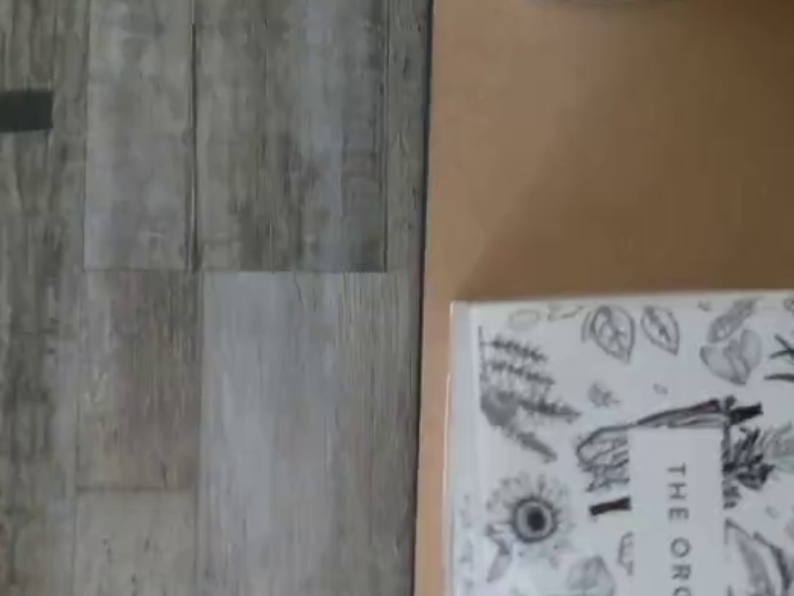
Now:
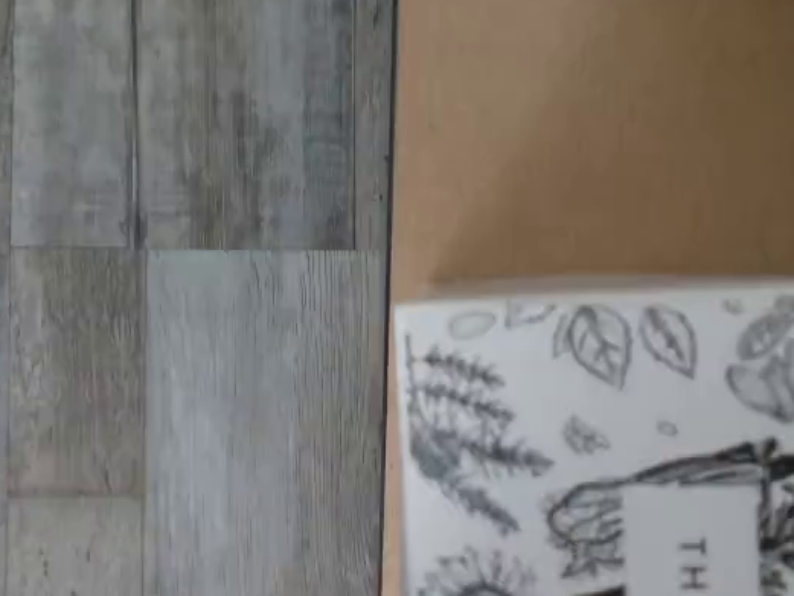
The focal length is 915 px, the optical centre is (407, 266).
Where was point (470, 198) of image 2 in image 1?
[493, 228]
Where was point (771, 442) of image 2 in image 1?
[731, 399]
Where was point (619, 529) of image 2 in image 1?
[626, 458]
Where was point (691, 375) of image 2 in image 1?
[676, 353]
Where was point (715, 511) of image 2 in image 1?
[692, 445]
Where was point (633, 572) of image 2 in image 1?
[635, 487]
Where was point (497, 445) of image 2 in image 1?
[542, 402]
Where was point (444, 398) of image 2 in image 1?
[505, 370]
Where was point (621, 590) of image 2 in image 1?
[627, 500]
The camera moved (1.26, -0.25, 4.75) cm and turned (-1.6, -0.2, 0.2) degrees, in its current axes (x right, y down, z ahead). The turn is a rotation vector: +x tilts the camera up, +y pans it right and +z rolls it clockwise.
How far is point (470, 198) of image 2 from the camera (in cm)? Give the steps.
In image 1: (493, 228)
Lens distortion: small
Without the rotation = (493, 228) rotated by (1.6, 0.2, -0.2) degrees = (496, 202)
Disparity in x = 496 − 470 = 26 px
Pixels from centre = 496 − 407 = 89 px
Depth = (focal length × move right − pixels from centre × move ahead) ÷ disparity = (915 × 1.26 − 89 × 4.75) ÷ 26 = (1152.9 − 422.75) ÷ 26 = 730.15 ÷ 26 = 28.1 cm
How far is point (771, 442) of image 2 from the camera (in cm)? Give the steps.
In image 1: (731, 399)
Lens distortion: small
Without the rotation = (731, 399) rotated by (1.6, 0.2, -0.2) degrees = (734, 372)
Disparity in y = 372 − 442 = -70 px
Pixels from centre = 372 − 266 = 106 px
Depth = (focal length × move down − pixels from centre × move ahead) ÷ disparity = (915 × (-0.25) − 106 × 4.75) ÷ (-70) = (-228.75 − 503.5) ÷ (-70) = -732.25 ÷ (-70) = 10.5 cm
